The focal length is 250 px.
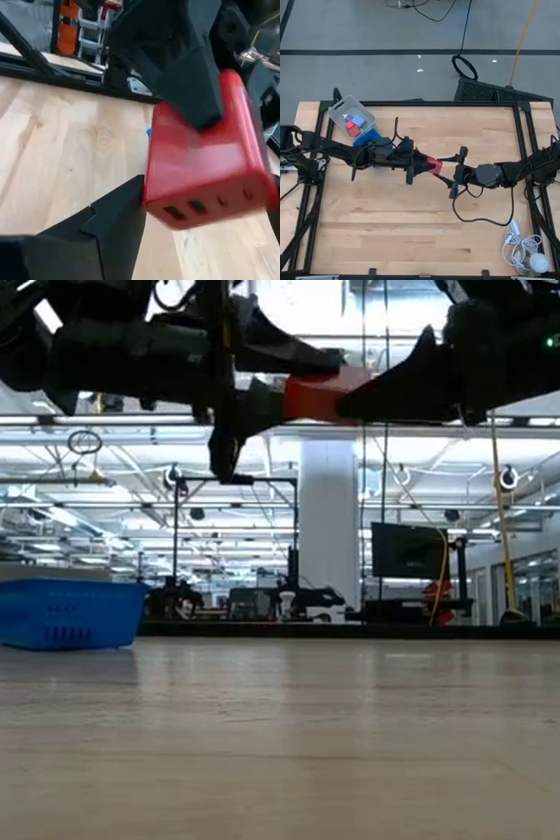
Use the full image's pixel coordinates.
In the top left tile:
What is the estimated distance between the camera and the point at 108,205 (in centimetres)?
7.6

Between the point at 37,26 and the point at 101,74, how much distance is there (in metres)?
2.365

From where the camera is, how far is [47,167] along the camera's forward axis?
0.349 m

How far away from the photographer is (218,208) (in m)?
0.087

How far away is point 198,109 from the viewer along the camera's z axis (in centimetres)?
9.4

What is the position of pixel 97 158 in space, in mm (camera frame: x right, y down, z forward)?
(-60, 27, 386)

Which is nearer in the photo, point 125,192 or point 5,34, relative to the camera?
point 125,192

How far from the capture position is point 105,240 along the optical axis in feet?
0.211

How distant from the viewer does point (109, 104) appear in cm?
53.5

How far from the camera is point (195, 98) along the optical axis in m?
0.096

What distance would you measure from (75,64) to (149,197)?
609 millimetres

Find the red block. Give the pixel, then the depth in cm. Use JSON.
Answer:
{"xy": [202, 162], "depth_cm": 8.7}

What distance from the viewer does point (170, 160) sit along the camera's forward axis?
0.095m

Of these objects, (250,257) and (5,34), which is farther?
(5,34)

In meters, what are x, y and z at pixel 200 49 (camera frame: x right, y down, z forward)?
(0.025, -0.037, 0.101)

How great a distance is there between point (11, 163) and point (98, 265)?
317mm

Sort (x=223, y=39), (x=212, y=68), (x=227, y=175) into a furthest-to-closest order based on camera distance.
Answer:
(x=223, y=39)
(x=212, y=68)
(x=227, y=175)

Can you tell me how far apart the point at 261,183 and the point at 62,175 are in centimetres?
30.1
